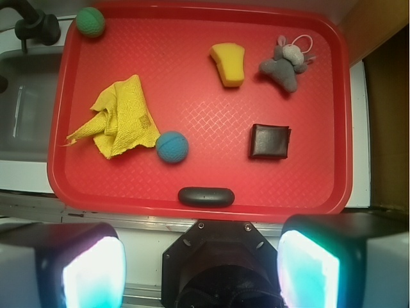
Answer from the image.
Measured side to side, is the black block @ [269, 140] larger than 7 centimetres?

No.

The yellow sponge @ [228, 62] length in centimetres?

About 6.2 centimetres.

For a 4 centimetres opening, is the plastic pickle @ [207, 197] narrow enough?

Yes.

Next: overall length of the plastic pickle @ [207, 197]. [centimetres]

Approximately 7.0 centimetres.

